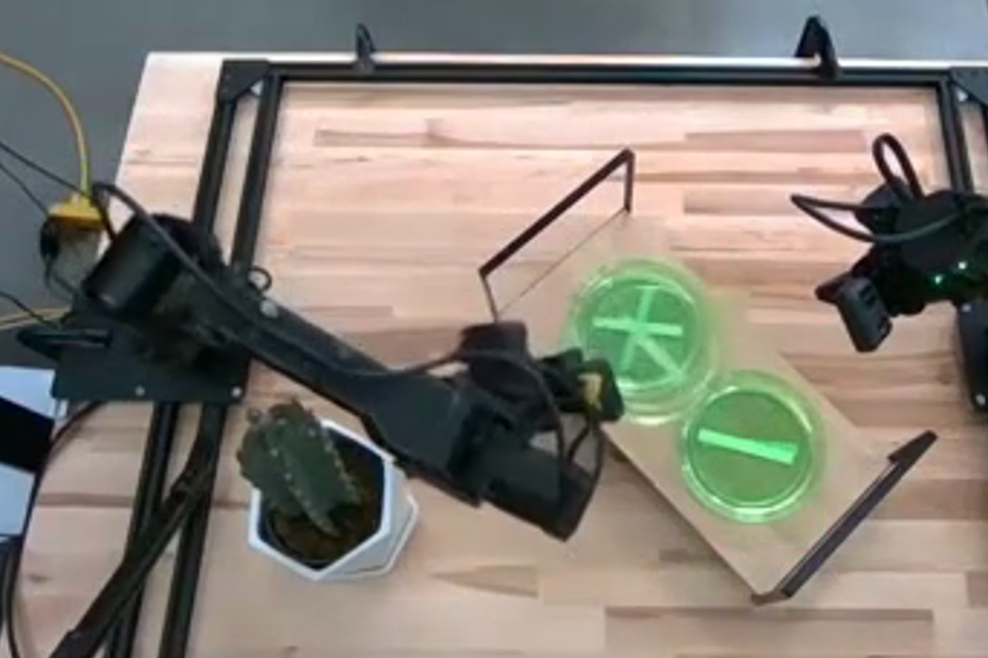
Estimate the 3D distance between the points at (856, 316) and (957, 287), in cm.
8.8
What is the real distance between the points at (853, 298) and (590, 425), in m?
0.248
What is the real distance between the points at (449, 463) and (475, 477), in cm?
3.0
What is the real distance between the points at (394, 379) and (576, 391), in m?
0.176
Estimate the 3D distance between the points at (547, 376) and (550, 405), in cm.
2.6
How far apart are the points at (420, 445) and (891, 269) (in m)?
0.418
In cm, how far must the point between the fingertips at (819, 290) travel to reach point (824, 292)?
1.2
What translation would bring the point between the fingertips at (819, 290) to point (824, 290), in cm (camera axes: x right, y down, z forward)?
0.2, -0.1, -1.4
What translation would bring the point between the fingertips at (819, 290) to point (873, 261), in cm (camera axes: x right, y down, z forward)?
3.9, -2.9, -4.2
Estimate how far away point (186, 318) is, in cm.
63.5
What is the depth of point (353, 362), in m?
0.675
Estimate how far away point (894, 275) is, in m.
0.787
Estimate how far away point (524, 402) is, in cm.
79.8
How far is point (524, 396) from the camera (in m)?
0.802
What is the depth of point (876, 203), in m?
0.768
